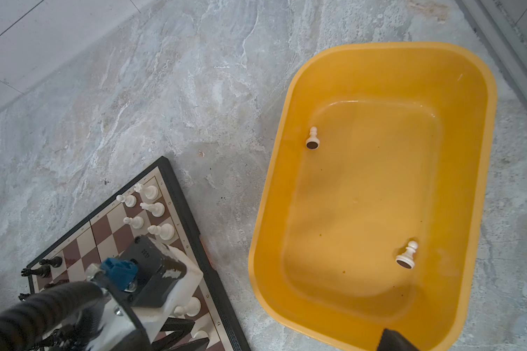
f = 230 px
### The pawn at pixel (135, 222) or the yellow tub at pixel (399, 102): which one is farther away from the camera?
the pawn

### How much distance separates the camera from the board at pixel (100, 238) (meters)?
around 0.343 meters

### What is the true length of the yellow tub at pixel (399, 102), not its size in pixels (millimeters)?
around 248 millimeters

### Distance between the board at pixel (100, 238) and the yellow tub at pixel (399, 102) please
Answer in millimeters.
around 422 millimeters

